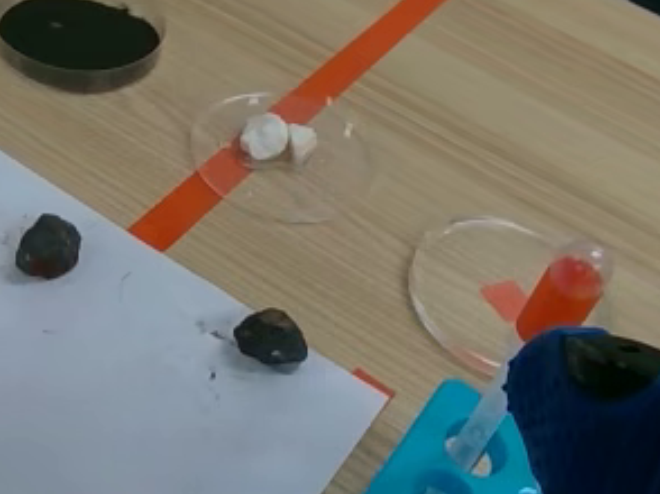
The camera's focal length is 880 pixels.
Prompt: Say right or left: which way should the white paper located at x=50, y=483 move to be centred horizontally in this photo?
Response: Right.

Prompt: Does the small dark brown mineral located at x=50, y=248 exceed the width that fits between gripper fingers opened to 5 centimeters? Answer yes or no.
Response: No.

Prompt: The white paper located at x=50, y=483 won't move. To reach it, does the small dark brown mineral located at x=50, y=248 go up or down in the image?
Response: Down.

